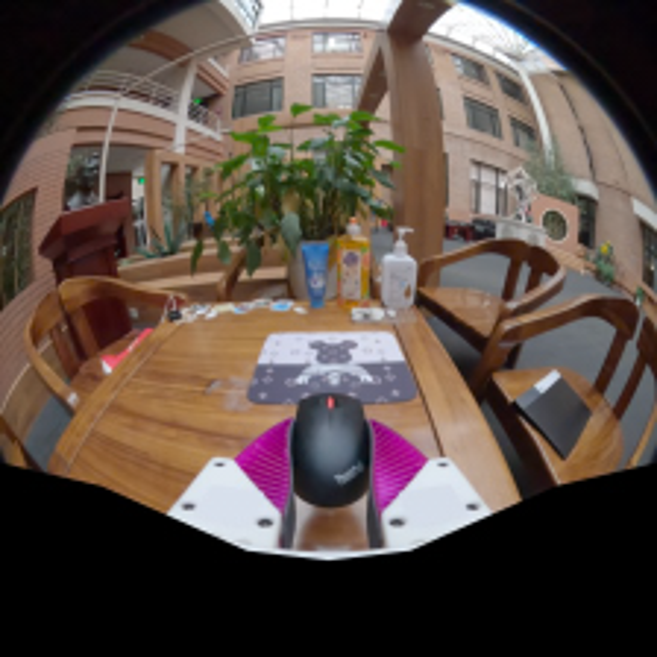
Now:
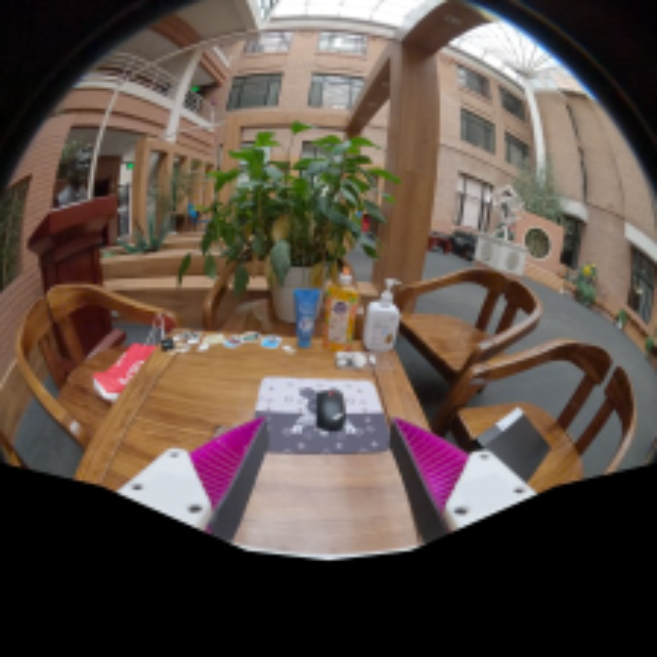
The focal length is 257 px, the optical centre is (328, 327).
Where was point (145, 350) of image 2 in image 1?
[153, 329]
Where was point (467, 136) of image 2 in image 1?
[474, 123]
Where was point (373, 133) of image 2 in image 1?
[380, 127]
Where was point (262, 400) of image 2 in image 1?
[266, 354]
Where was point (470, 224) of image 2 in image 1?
[488, 211]
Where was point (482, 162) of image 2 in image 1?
[491, 147]
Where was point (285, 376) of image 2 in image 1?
[294, 332]
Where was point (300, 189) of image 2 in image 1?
[308, 169]
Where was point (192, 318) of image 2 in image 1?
hidden
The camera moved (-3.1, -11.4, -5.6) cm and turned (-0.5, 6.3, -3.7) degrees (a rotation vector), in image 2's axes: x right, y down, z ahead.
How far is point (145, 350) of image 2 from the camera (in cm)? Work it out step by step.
In image 1: (153, 329)
Lens distortion: too large to triangulate
Depth by eye ≈ 76.0 cm
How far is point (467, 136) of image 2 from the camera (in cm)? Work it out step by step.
In image 1: (474, 123)
Lens distortion: too large to triangulate
Depth by eye ≈ 521.1 cm
